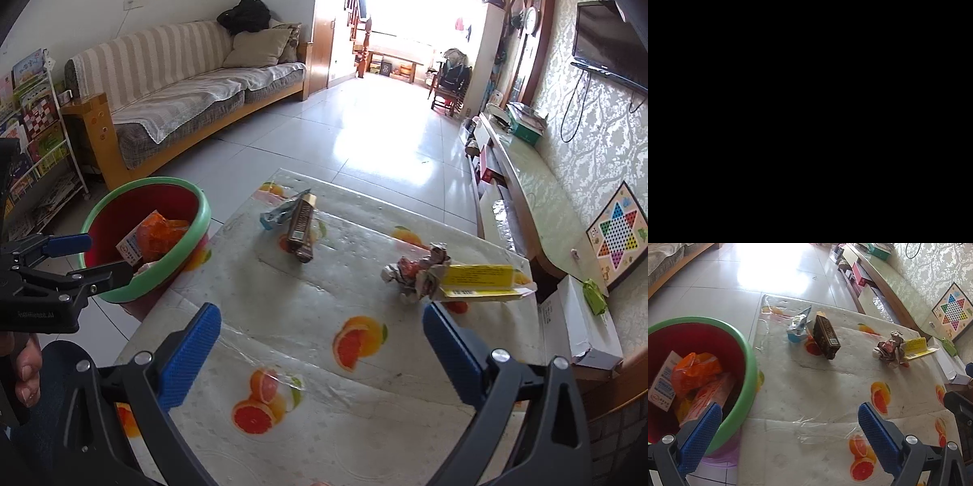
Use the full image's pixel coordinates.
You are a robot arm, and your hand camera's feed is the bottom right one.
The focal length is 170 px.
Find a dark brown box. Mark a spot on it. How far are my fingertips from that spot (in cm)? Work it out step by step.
Where the fingertips would meet: at (790, 401), depth ~ 13.1 cm
Dark brown box: at (826, 337), depth ~ 28.2 cm
Forward = object depth - fingertip depth = 28.2 - 13.1 = 15.1 cm
Right of the fingertips ~ 6.1 cm
Down from the fingertips ~ -6.8 cm
Distance = sqrt(forward**2 + right**2 + down**2) = sqrt(15.1**2 + 6.1**2 + (-6.8)**2) = 17.6 cm
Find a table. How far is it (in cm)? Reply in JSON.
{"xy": [818, 475], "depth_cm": 18.4}
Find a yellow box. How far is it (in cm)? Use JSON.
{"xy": [917, 348], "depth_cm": 34.4}
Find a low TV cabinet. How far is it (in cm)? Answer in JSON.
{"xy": [887, 273], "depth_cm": 104.3}
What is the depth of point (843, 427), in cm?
23.4
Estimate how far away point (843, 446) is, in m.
0.21
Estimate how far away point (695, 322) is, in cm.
27.6
